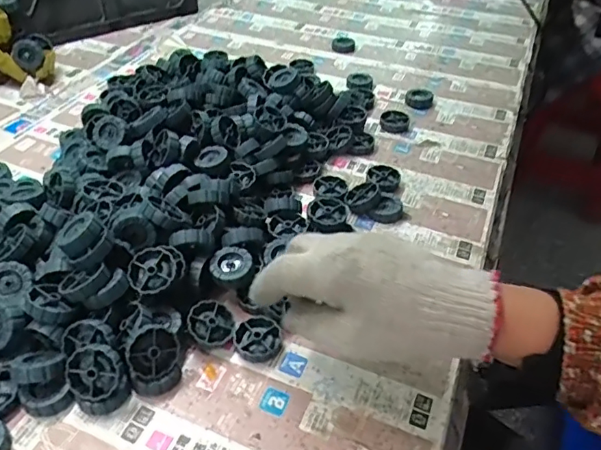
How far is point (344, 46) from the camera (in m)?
0.79
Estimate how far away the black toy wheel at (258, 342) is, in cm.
42.8
